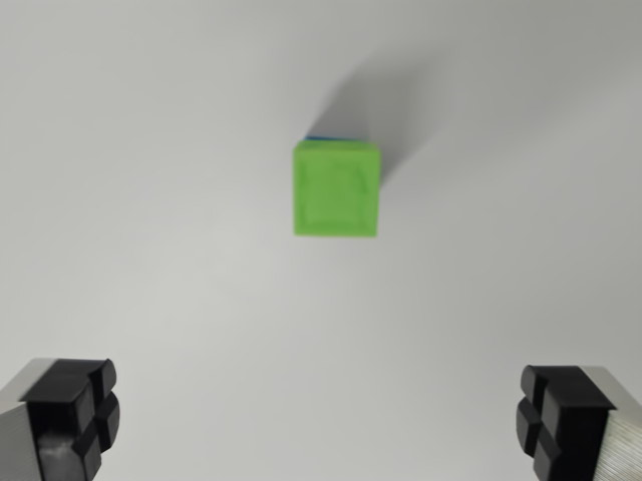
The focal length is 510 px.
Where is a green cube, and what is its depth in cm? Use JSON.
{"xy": [337, 172], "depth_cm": 31.4}
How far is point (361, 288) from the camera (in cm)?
44.3
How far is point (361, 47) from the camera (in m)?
0.387
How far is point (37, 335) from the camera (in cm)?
46.2
